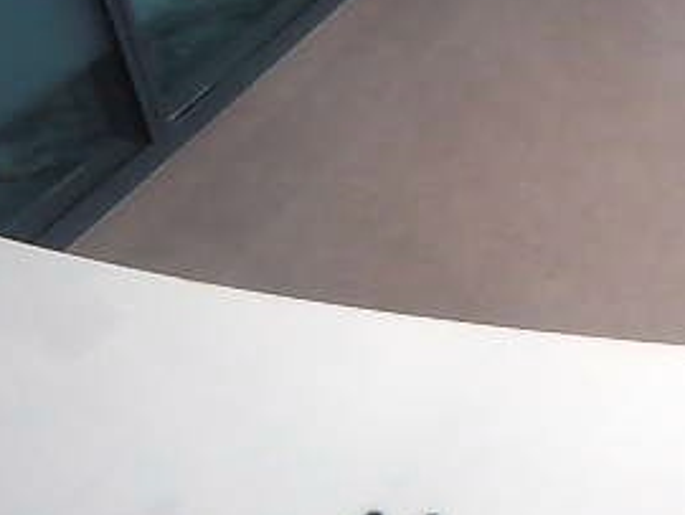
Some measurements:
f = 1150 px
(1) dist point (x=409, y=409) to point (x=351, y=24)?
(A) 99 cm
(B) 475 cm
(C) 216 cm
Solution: C
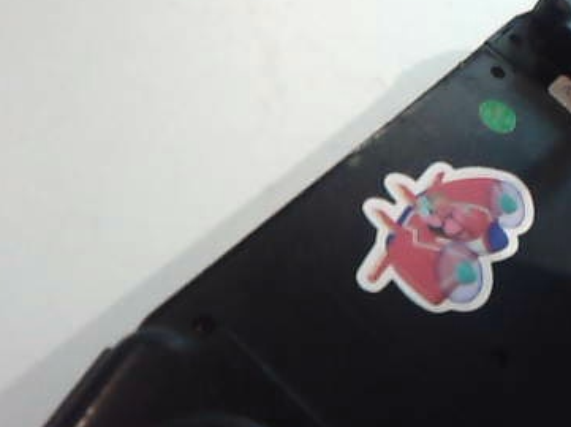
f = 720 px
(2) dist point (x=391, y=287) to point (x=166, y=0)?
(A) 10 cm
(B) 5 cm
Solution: A
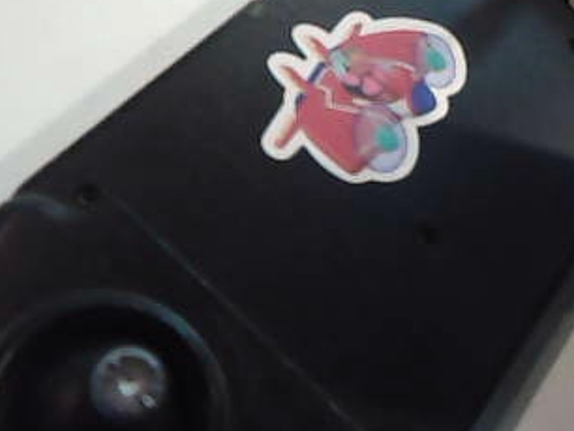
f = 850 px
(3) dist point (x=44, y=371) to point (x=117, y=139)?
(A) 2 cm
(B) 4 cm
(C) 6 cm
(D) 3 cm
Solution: B
